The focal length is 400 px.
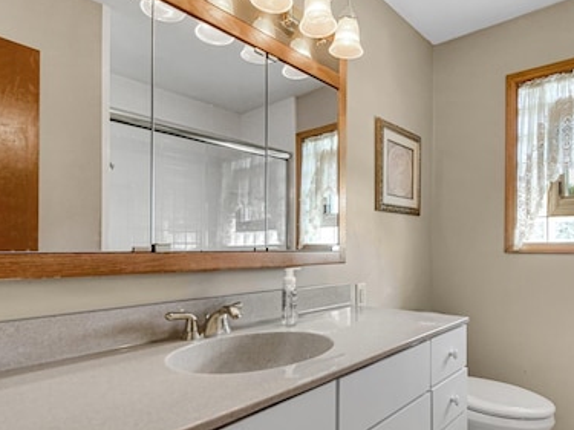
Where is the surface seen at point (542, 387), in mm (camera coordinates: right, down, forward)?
(1349, 912, 1869)

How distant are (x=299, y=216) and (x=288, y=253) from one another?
16 centimetres

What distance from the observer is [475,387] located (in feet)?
5.77

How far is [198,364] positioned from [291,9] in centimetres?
132

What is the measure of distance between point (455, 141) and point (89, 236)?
2.04 metres

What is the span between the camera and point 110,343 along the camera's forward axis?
1.05 m

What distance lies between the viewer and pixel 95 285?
107cm

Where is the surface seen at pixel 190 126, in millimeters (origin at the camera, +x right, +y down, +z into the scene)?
(-279, -261, 1260)

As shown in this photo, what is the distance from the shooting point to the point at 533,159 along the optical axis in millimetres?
1984

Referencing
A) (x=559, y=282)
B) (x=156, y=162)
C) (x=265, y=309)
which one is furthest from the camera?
(x=559, y=282)

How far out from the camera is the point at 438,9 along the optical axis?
213 cm

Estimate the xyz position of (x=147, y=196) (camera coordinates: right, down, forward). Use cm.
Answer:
(-37, -4, 115)

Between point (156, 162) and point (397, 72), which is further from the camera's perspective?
point (397, 72)

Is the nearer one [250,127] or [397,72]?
[250,127]

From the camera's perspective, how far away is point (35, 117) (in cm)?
98

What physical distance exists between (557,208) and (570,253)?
0.85ft

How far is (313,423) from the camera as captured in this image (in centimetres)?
79

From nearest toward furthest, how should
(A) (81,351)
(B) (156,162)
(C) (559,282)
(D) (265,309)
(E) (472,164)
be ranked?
(A) (81,351) → (B) (156,162) → (D) (265,309) → (C) (559,282) → (E) (472,164)

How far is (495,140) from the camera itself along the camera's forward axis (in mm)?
2138

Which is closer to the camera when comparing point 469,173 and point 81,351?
point 81,351

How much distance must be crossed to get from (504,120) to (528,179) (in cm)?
37

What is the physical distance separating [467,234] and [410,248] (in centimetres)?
35

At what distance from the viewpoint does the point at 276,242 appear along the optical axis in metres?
1.49
